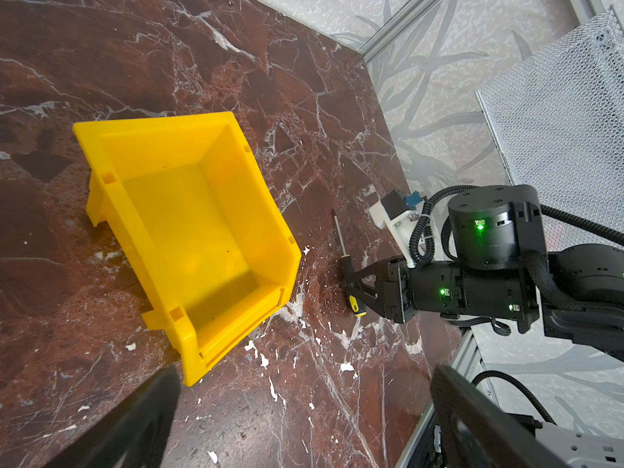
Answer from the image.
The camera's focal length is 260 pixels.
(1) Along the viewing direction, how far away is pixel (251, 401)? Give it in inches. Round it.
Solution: 10 inches.
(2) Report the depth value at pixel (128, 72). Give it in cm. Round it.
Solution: 26 centimetres.
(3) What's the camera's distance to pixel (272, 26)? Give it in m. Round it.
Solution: 0.44 metres.
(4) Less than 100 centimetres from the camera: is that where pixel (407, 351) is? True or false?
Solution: True.
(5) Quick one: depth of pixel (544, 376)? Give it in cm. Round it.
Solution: 61 centimetres.
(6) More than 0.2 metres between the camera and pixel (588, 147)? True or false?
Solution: True.
